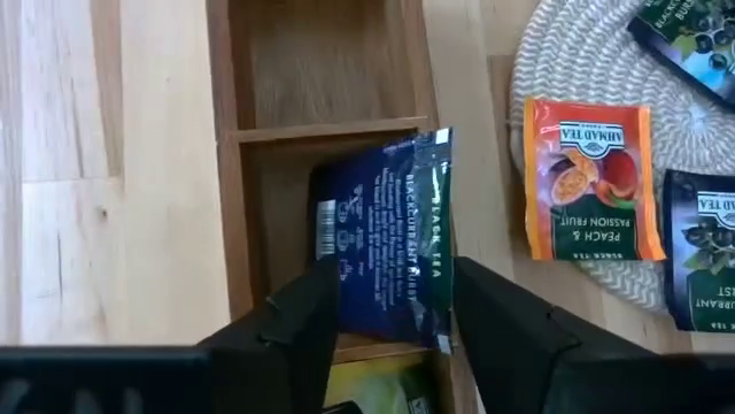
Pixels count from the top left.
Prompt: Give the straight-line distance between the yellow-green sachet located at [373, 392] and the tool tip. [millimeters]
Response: 41

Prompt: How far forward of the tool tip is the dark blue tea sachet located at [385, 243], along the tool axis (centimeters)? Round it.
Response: 2

